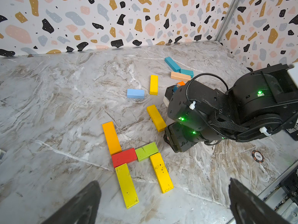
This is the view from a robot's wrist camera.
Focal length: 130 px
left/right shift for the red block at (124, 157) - left by 10 cm
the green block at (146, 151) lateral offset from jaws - left by 5 cm
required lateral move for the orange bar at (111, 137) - left
